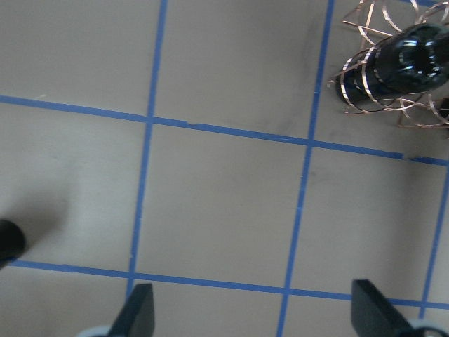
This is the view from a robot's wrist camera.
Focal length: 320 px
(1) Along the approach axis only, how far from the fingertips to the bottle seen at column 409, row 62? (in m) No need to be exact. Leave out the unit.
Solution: 0.18
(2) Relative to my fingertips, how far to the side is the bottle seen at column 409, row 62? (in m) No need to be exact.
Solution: 0.17 right
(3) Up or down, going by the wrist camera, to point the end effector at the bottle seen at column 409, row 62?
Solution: up
